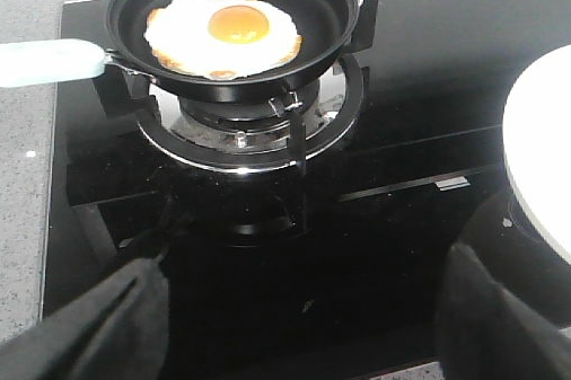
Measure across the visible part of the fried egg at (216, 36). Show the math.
True size: about 10.3 cm
Edges: (145, 36), (299, 36)
Apparent size = 299 - 145 = 154 px
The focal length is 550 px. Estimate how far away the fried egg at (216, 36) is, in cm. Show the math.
Depth = focal length * true size / apparent size = 550 * 10.3 / 154 = 36.8 cm
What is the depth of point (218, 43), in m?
0.362
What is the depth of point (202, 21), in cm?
37.7
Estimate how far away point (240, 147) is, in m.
0.385
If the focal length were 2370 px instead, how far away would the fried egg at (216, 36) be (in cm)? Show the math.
Depth = focal length * true size / apparent size = 2370 * 10.3 / 154 = 158.5 cm
